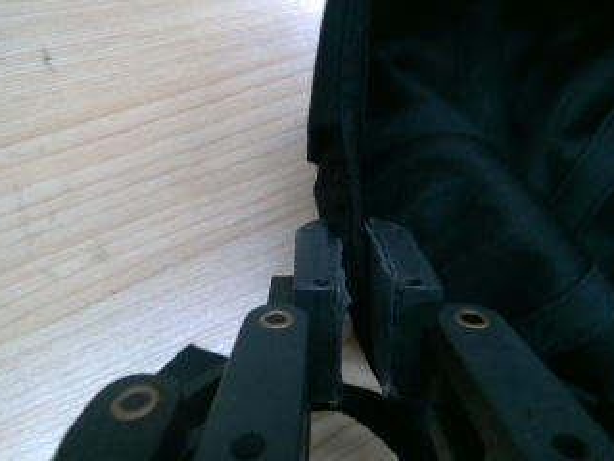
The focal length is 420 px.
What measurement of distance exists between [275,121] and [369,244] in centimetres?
9.1

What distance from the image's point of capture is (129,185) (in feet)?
0.490

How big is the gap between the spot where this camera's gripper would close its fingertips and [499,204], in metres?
0.046

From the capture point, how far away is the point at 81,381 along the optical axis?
118 millimetres

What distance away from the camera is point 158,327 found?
0.419 feet

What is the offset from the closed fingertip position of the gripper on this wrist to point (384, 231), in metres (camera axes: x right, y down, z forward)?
(0.009, -0.006, -0.015)

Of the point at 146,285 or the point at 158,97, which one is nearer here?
the point at 146,285

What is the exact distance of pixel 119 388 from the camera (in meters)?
0.059

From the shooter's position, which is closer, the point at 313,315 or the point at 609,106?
the point at 313,315

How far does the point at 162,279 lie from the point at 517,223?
0.354ft

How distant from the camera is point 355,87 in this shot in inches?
3.55

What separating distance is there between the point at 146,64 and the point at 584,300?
178mm

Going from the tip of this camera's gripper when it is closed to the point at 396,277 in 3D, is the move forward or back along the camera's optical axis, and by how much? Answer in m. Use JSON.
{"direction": "back", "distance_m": 0.035}

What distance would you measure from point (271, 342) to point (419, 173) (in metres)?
0.085

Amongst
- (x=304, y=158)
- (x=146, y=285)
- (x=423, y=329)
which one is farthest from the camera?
(x=304, y=158)

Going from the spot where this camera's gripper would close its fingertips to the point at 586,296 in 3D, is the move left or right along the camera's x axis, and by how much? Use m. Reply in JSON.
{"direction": "right", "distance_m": 0.054}

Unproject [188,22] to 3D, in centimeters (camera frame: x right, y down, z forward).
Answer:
(-5.5, -9.7, 19.2)

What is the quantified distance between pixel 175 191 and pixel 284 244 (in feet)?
0.147

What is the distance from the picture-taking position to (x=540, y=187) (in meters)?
0.162

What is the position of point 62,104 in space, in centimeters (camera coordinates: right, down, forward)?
(-9.7, -5.0, 16.2)

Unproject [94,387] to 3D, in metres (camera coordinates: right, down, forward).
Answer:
(-0.061, 0.045, 0.118)

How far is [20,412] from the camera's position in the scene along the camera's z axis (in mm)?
114

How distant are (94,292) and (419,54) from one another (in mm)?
156

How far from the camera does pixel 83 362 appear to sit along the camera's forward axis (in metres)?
0.121

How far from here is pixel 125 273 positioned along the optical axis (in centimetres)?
13.4

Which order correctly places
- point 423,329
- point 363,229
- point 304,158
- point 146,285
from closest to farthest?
point 423,329, point 363,229, point 146,285, point 304,158

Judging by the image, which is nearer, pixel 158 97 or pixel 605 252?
pixel 605 252
